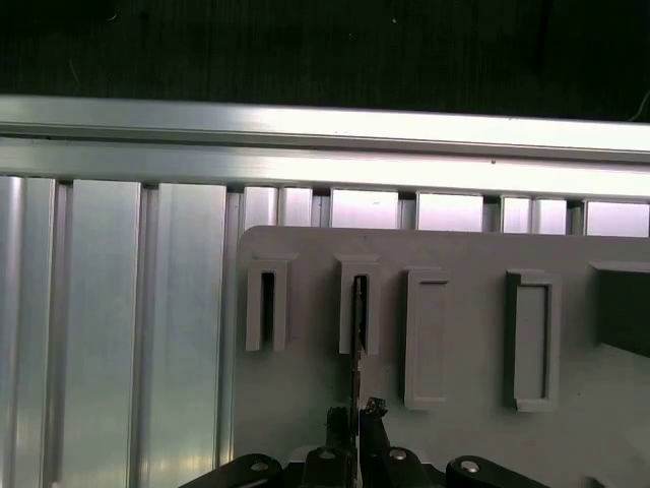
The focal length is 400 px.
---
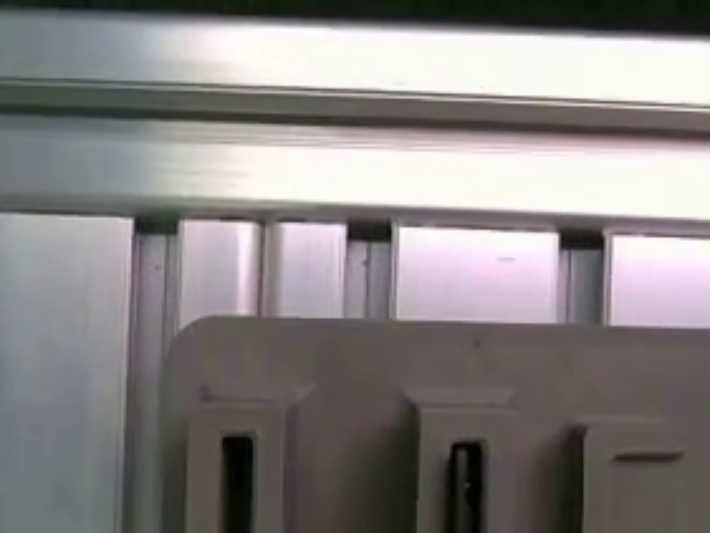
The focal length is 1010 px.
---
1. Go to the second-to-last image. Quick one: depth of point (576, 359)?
about 7.1 in
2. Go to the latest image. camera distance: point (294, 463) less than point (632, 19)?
yes
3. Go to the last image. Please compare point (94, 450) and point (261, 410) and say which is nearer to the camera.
point (261, 410)
